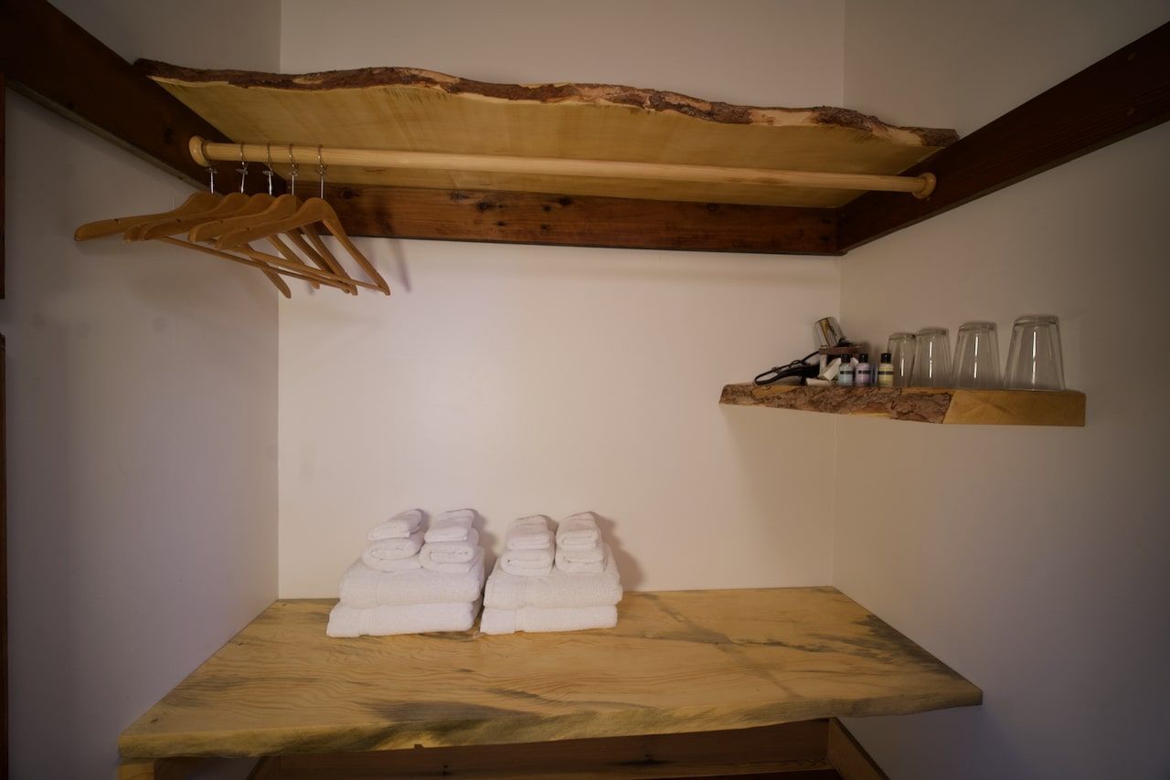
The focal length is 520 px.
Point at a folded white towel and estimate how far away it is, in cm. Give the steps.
Position in the image: (401, 618)
Endpoints: (325, 627), (479, 609)
Apparent span = √((479 − 325)² + (627 − 609)²) = 155 px
Real span ≈ 32.2 cm
Depth = focal length × real span / apparent span = 520 × 32.2 / 155 = 108.0 cm
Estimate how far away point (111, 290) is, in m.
0.826
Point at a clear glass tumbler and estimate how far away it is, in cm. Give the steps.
Position in the image: (1036, 354)
Endpoints: (1035, 388), (1036, 315)
Apparent span = √((1036 − 1035)² + (388 − 315)²) = 73 px
Real span ≈ 11.5 cm
Depth = focal length × real span / apparent span = 520 × 11.5 / 73 = 81.9 cm
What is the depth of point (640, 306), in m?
1.299
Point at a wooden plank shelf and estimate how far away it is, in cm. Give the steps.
Position in the image: (546, 680)
Endpoints: (124, 733), (966, 680)
Apparent span = √((966 − 124)² + (733 − 680)²) = 844 px
Real span ≈ 157.2 cm
Depth = focal length × real span / apparent span = 520 × 157.2 / 844 = 96.9 cm
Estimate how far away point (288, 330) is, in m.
1.234
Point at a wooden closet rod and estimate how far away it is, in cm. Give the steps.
Position in the image: (558, 165)
Endpoints: (190, 147), (932, 183)
Apparent span = √((932 − 190)² + (183 − 147)²) = 743 px
Real span ≈ 131.2 cm
Depth = focal length × real span / apparent span = 520 × 131.2 / 743 = 91.8 cm
